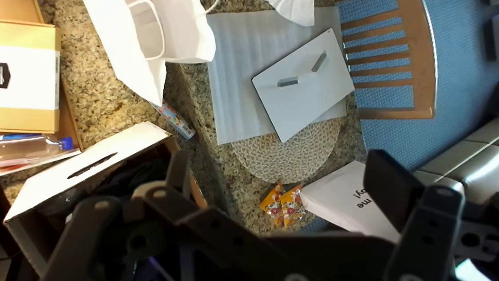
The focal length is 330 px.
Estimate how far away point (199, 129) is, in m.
0.84
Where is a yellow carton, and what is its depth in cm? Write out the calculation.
Location: (15, 38)
Opposite edges: (14, 132), (15, 21)
Span in pixels = √((15 − 14)² + (132 − 21)²) = 111 px
Actual span ≈ 23.6 cm
Depth = focal length × actual span ÷ span in pixels = 330 × 23.6 ÷ 111 = 70.2 cm
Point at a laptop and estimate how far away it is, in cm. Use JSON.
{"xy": [304, 84], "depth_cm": 89.6}
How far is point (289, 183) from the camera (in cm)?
93.0
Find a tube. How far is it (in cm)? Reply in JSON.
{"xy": [175, 121], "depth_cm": 86.9}
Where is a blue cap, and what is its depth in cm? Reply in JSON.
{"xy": [67, 144], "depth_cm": 75.1}
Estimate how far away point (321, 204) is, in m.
0.87
